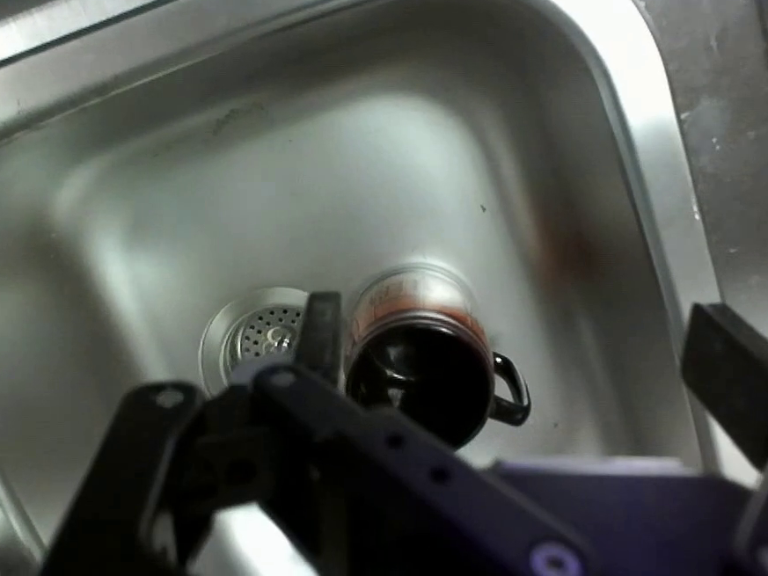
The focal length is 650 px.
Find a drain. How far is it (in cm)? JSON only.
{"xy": [254, 326], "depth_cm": 49.5}
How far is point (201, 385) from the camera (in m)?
0.51
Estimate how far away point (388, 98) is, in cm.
44.4
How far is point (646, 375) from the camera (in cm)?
44.4
